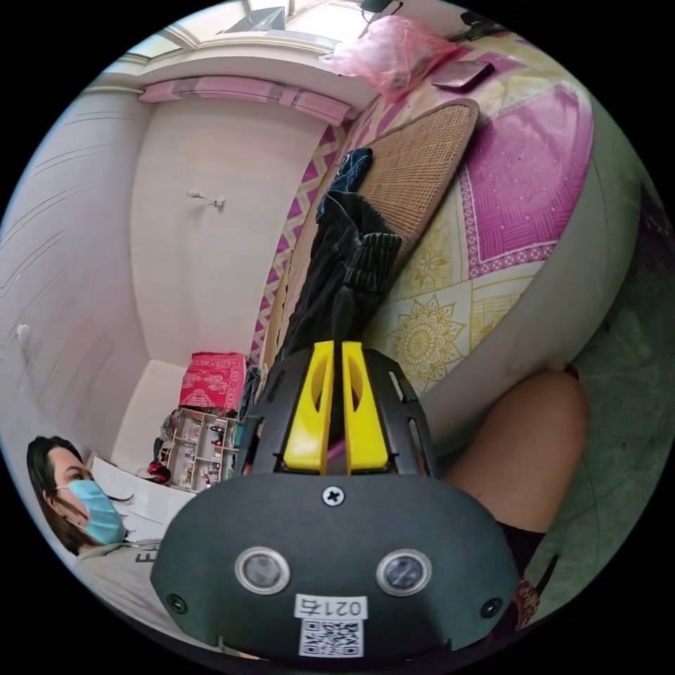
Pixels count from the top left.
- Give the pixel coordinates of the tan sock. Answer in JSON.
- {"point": null}
- Give a pixel on a blue cloth, and its distance along the optical axis in metres. Answer in JSON.
- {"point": [347, 169], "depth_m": 0.61}
